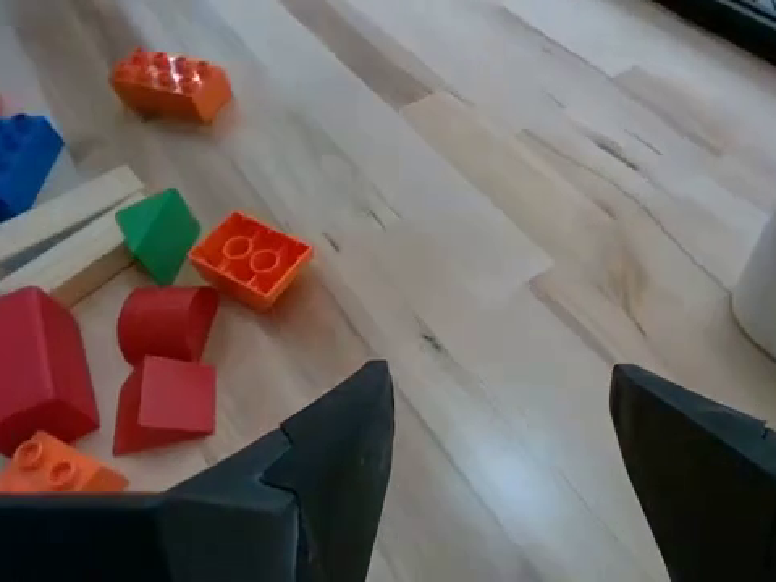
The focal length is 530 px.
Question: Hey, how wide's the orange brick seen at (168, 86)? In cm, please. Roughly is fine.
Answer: 4

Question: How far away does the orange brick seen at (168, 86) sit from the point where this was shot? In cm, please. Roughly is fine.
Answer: 31

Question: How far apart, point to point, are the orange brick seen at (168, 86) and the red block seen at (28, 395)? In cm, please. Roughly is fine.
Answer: 20

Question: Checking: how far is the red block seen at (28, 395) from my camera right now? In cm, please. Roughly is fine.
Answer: 19

